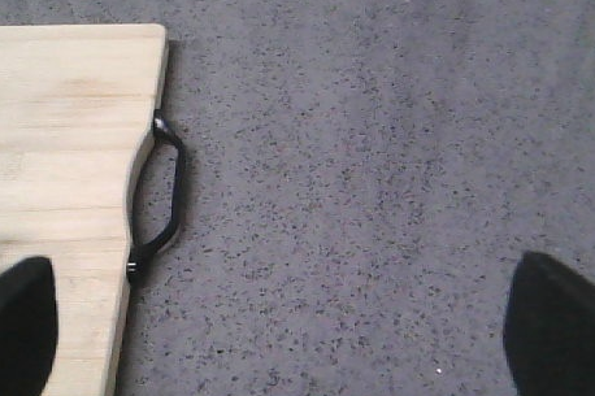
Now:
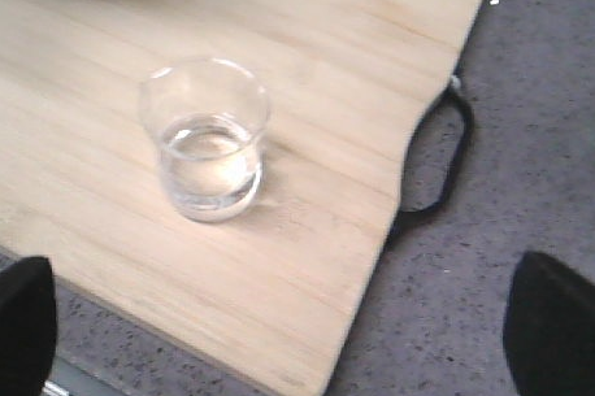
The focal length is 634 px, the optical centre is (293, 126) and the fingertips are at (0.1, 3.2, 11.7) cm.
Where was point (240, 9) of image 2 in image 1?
out of view
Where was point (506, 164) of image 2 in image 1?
[226, 170]
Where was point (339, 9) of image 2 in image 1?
[34, 103]
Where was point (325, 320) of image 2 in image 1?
[81, 372]
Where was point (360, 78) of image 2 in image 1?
[68, 152]
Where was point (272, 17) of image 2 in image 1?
out of view
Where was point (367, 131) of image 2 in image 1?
[84, 194]
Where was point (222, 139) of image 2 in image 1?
out of view
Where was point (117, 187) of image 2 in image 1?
out of view
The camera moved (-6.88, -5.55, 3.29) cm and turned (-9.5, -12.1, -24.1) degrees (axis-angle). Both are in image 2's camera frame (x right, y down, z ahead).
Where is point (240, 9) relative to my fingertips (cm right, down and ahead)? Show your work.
In image 1: out of view, so can't triangulate
Estimated depth: about 35.7 cm
Right of the camera = (x - centre x) * depth / focal length = (240 - 293) * 35.7 / 634 = -3.0 cm
Down from the camera = (y - centre y) * depth / focal length = (9 - 126) * 35.7 / 634 = -6.6 cm
From the fingertips = (right, down, depth) - fingertips = (-3.0, -6.6, 35.7) - (0.1, 3.2, 11.7) = (-3.1, -9.8, 24.0) cm
Between the fingers? no
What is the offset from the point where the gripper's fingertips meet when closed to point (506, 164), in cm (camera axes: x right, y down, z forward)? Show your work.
In image 1: (226, 170)
Lens distortion: small
Without the rotation = (226, 170) rotated by (9.5, 12.1, 24.1) degrees = (367, 64)
Parallax in x = 367 - 506 = -139 px
Pixels from centre = 367 - 293 = 74 px
Depth = (focal length * move right - pixels from centre * move ahead) / parallax = (634 * (-6.88) - 74 * 3.29) / (-139) = (-4361.92 - 243.46) / (-139) = -4605.38 / (-139) = 33.1 cm
Right of the camera = (x - centre x) * depth / focal length = (506 - 293) * 33.1 / 634 = 11.1 cm
Down from the camera = (y - centre y) * depth / focal length = (164 - 126) * 33.1 / 634 = 2.0 cm
From the fingertips = (right, down, depth) - fingertips = (11.1, 2.0, 33.1) - (0.1, 3.2, 11.7) = (11.0, -1.2, 21.4) cm
Between the fingers? no
